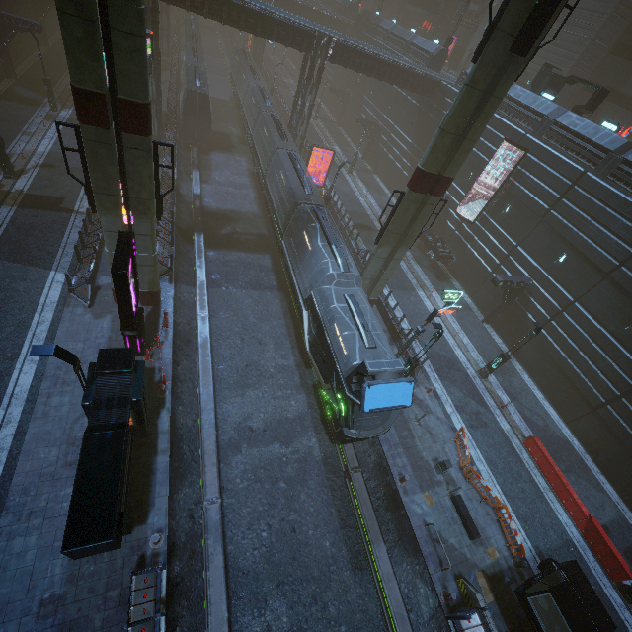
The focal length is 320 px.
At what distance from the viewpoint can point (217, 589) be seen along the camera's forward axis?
11.1 meters

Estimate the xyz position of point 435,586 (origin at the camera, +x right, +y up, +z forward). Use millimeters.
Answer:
(4915, -11064, 12945)

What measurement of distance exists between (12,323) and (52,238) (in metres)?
6.50

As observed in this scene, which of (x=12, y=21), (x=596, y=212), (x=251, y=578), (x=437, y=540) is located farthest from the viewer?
(x=12, y=21)

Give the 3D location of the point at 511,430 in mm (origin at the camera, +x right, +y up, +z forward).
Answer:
(12257, -7168, 19859)

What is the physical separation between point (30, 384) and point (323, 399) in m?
13.5

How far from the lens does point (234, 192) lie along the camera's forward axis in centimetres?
3059

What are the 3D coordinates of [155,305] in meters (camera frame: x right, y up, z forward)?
(-9.04, 0.58, 17.80)

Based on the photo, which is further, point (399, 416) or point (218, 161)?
point (218, 161)

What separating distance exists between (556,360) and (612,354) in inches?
127

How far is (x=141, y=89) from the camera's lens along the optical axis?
10422 millimetres

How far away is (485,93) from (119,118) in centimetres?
1477

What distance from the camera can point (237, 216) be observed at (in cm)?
2798

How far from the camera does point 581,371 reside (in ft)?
68.6

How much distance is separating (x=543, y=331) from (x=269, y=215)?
23.0 m

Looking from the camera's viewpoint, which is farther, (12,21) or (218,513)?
(12,21)

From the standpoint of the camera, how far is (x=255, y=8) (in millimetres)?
26641

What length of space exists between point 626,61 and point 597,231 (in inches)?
939

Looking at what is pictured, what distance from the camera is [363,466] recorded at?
16.3 metres

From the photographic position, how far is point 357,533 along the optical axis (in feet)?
47.0

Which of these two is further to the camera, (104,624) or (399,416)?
(399,416)

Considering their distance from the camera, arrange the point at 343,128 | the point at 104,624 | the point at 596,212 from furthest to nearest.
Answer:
1. the point at 343,128
2. the point at 596,212
3. the point at 104,624

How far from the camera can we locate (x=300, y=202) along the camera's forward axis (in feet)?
68.8
